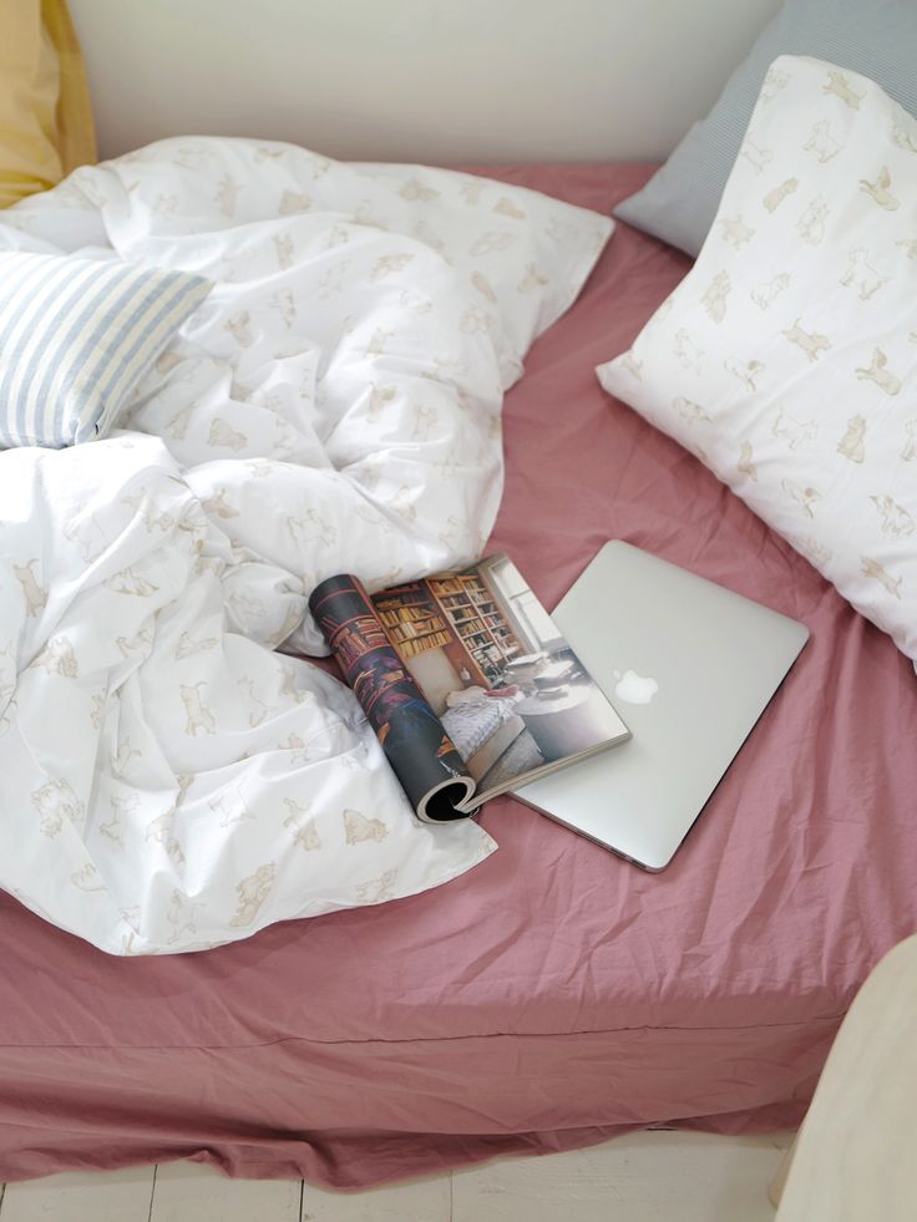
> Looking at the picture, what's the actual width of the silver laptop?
0.29 m
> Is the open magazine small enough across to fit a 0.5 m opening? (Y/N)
Y
